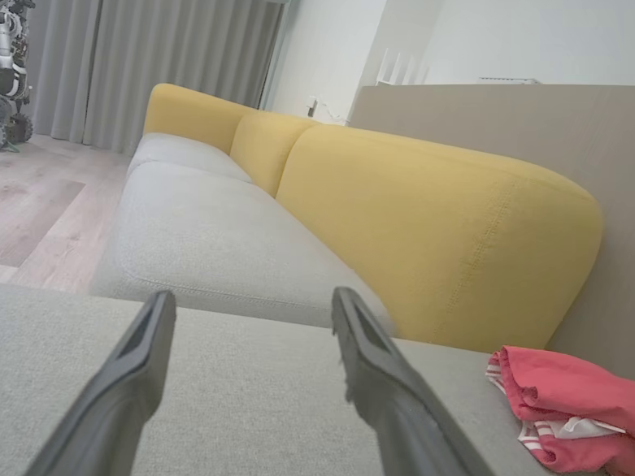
the surface at (x=185, y=101) depth value (feet) ... 8.6
the surface at (x=367, y=97) range from camera (feet) ... 6.3
farther from viewpoint the surface at (x=40, y=34) vs the surface at (x=200, y=159) ... surface at (x=40, y=34)
the surface at (x=311, y=172) observed depth (feet) ... 4.7
